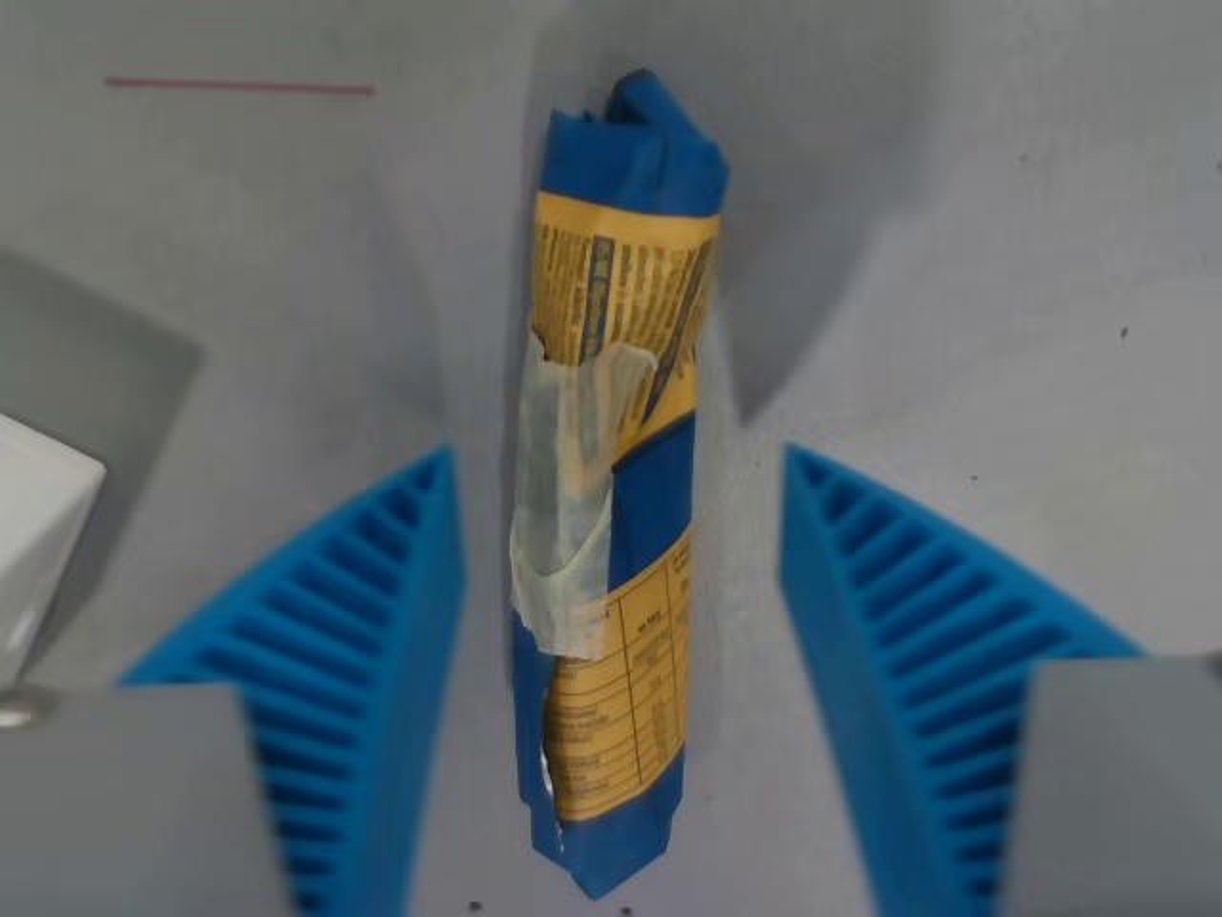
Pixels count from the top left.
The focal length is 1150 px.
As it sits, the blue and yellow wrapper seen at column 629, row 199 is four centimetres tall.
